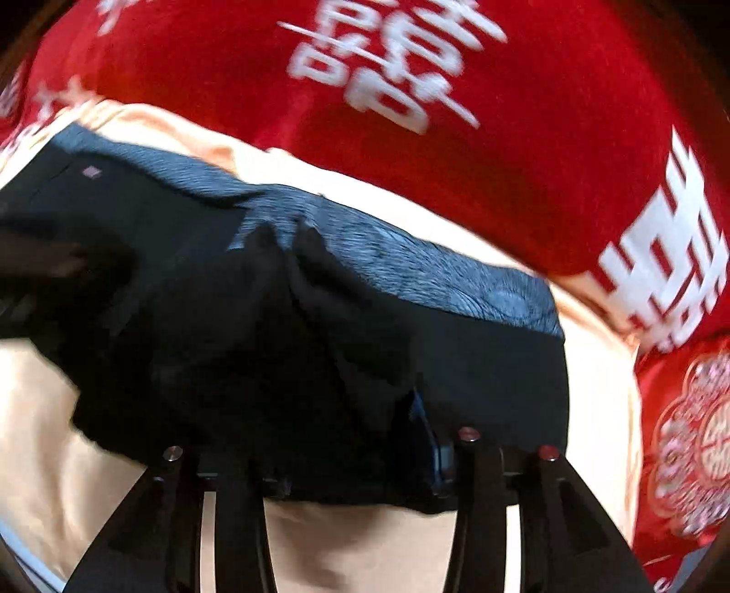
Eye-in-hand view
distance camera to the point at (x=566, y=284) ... 21.9 centimeters.
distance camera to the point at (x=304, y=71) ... 15.2 centimeters.
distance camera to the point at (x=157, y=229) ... 14.8 centimeters.
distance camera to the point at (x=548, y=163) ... 14.4 centimeters.
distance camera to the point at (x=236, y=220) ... 16.1 centimeters.
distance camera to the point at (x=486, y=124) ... 14.3 centimeters.
